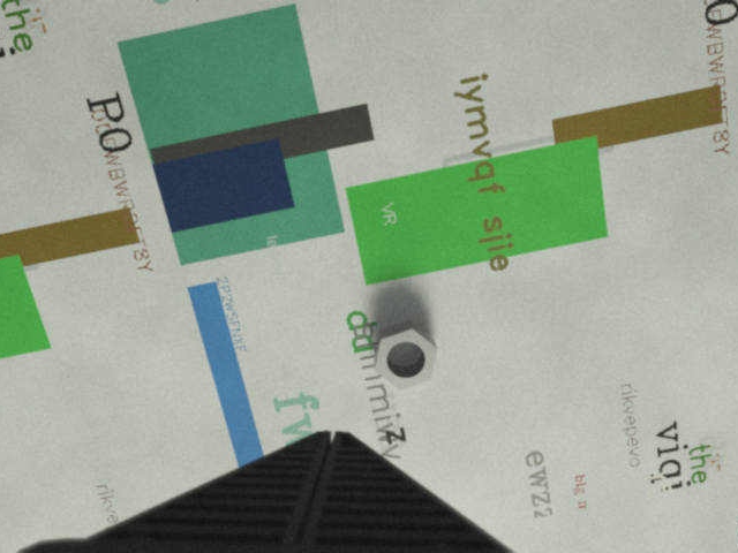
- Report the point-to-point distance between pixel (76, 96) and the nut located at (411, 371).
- 14.0 centimetres
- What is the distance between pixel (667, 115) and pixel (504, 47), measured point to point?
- 5.7 centimetres
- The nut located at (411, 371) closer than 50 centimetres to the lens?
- yes
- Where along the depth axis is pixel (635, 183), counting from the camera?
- 19.1 centimetres
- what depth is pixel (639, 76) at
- 18.4 centimetres
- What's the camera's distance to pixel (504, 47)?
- 18.2 centimetres
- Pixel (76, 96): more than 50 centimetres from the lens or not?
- no
